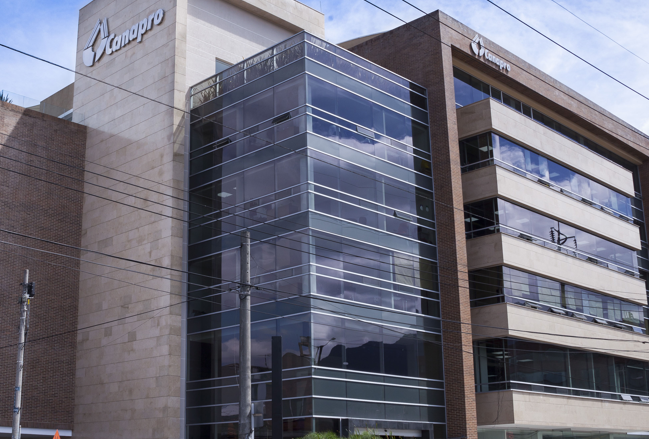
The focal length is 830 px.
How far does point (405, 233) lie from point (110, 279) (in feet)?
42.8

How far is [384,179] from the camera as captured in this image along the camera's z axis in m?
33.6

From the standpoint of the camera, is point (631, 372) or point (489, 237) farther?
point (631, 372)

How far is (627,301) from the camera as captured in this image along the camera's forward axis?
45.4 m

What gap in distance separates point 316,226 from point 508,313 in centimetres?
1020

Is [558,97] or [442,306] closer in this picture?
[442,306]

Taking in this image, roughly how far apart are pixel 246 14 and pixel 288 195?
12.4 meters

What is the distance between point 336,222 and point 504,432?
43.4ft

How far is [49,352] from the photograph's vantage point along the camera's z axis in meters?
36.0

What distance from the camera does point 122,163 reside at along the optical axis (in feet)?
121

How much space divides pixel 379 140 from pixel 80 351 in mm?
16483

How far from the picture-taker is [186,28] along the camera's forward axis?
1406 inches

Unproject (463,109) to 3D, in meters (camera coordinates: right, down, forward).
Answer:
(6.25, -4.98, 38.14)

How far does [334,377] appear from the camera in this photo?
28794mm

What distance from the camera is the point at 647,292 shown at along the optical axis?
4842cm

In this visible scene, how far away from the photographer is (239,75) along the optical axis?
33.8 m

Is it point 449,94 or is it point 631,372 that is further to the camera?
point 631,372

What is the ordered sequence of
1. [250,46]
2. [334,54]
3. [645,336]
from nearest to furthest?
[334,54] < [250,46] < [645,336]

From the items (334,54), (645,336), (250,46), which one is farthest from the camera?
(645,336)

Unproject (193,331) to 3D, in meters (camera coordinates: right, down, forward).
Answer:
(-5.24, 4.50, 32.72)

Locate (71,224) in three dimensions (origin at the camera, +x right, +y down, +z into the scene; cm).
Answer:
(-1202, 23, 3841)

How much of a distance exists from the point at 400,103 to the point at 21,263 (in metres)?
18.1

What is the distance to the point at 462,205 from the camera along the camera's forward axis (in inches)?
1436
